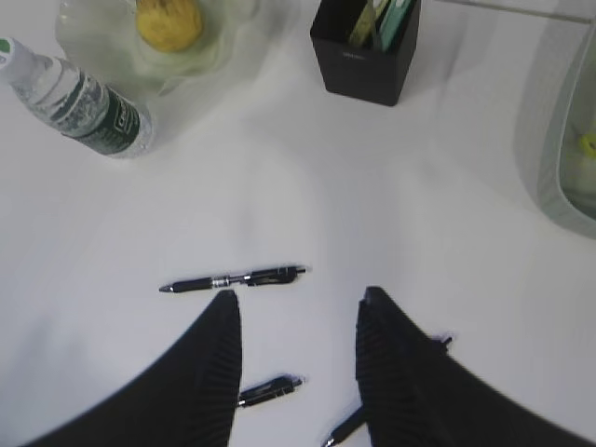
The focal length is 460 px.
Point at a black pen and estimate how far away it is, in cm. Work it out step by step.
Position in the image: (282, 275)
Endpoints: (166, 285), (303, 273)
Span in pixels = sqrt((303 - 166)**2 + (285 - 273)**2) = 138 px
True span ~ 13.6 cm
Depth = focal length * true span / span in pixels = 460 * 13.6 / 138 = 45.3 cm
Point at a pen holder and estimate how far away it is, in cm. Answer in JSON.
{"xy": [363, 74], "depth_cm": 40.2}
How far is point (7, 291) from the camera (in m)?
0.497
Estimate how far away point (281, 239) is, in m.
0.445
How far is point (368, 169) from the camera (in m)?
0.441
